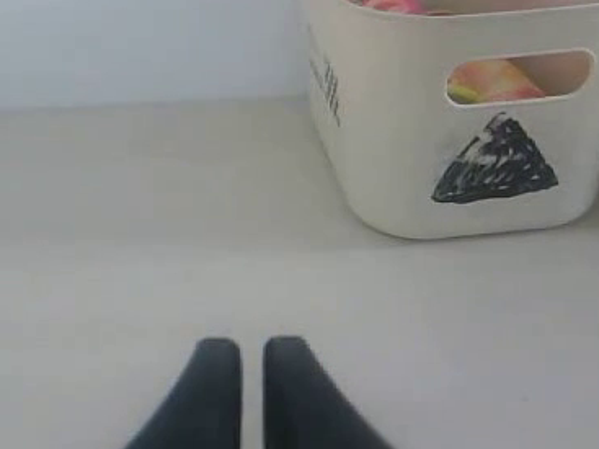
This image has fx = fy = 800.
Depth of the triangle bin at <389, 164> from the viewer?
The camera is 17.6 inches from the triangle bin at <389, 164>.
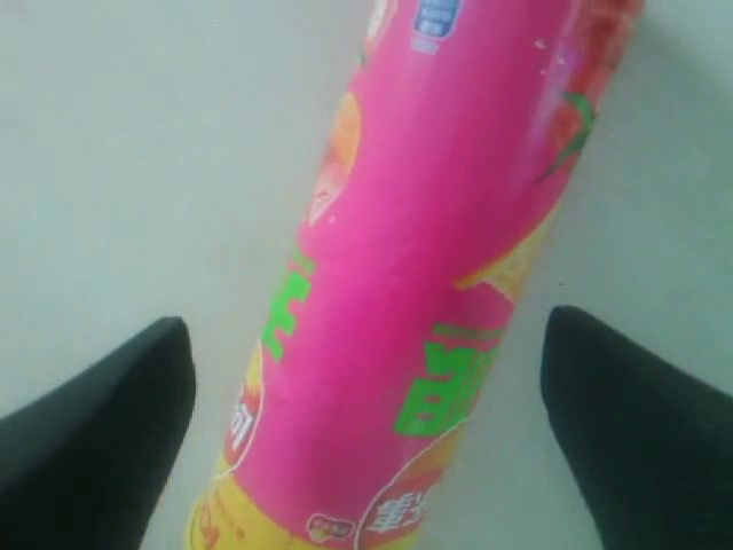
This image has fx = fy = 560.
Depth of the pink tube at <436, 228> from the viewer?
The camera is 4.5 inches from the pink tube at <436, 228>.
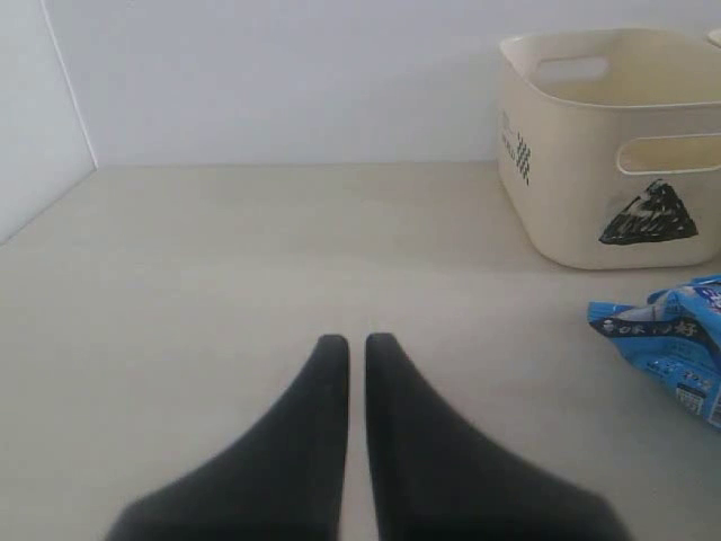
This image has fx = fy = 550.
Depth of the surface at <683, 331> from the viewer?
The camera is 11.5 inches from the surface at <683, 331>.
